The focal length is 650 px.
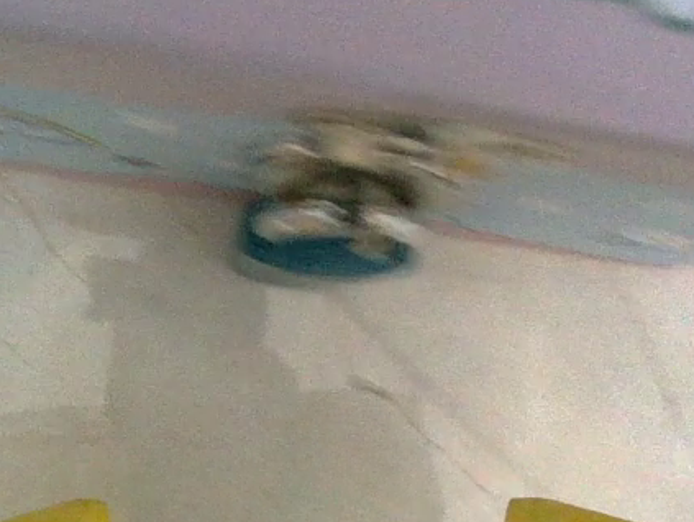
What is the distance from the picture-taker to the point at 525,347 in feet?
0.409

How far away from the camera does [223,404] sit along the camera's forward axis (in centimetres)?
11.0

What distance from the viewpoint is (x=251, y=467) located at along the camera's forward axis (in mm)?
111

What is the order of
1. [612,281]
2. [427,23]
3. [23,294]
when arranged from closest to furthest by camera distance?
[427,23] < [23,294] < [612,281]

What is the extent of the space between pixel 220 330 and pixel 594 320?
72 mm

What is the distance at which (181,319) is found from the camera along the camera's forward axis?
10.9 cm

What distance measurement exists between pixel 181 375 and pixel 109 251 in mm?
24

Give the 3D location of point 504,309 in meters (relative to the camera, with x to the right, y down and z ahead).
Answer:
(0.030, 0.009, 0.124)

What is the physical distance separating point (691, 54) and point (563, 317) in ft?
0.279

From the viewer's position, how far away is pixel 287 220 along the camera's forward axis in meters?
0.076

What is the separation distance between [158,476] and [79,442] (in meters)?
0.014

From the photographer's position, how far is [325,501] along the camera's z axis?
0.373 feet

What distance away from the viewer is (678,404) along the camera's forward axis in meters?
0.132

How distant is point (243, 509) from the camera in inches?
4.33

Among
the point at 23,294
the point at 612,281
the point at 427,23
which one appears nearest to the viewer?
the point at 427,23

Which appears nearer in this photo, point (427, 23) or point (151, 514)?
point (427, 23)

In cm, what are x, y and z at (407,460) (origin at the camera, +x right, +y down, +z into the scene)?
(1.1, 3.7, 11.8)

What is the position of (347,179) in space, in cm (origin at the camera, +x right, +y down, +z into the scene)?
(0.0, -0.9, 7.1)

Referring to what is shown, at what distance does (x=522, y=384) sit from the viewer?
0.407ft

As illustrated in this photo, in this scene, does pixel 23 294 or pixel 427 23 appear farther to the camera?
pixel 23 294
